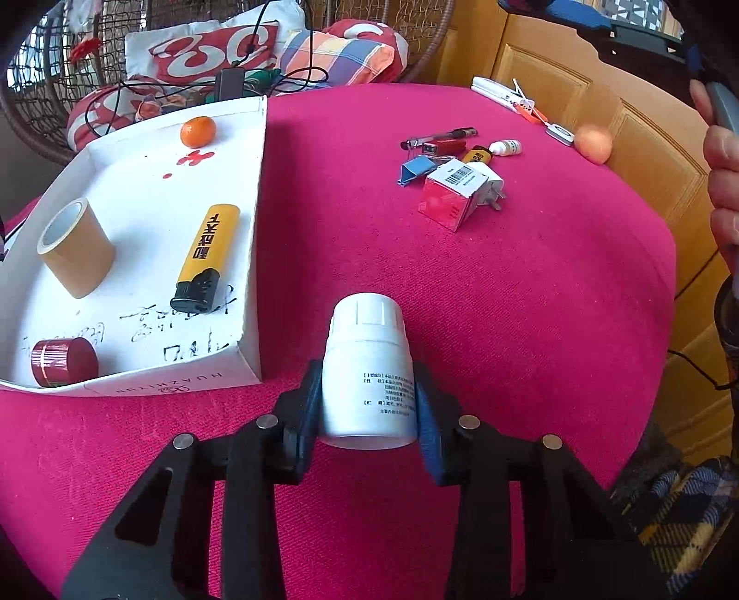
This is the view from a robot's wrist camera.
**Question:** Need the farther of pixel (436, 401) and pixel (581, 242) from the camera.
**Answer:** pixel (581, 242)

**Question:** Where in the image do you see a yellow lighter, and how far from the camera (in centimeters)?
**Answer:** (208, 259), 14 centimetres

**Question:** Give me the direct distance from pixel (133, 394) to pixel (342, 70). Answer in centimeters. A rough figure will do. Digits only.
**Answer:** 58

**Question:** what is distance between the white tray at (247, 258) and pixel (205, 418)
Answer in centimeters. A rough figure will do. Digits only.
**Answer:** 7

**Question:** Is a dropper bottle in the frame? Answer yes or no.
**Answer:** Yes.

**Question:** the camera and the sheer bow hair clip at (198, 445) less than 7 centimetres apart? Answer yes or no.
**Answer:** Not in this picture.

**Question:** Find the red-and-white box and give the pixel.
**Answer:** (455, 193)

